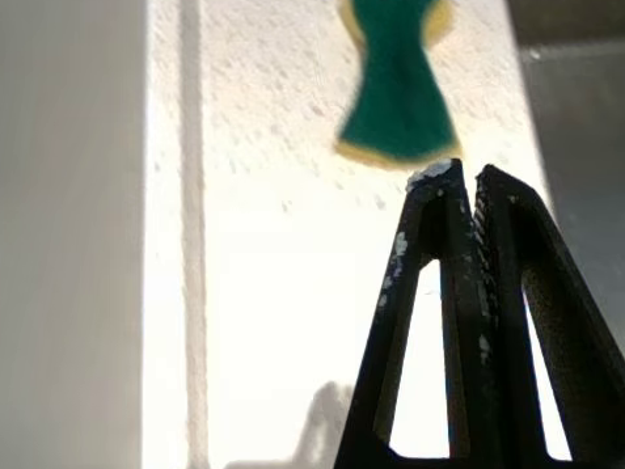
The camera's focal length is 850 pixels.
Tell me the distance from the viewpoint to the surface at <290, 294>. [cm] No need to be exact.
approx. 36 cm
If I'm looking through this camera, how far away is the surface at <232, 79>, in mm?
approx. 403 mm
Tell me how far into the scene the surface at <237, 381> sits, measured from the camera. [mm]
approx. 343 mm
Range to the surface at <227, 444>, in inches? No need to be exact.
approx. 13 in
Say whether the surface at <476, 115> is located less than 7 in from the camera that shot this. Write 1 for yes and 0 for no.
0
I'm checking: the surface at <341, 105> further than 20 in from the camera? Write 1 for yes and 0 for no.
0
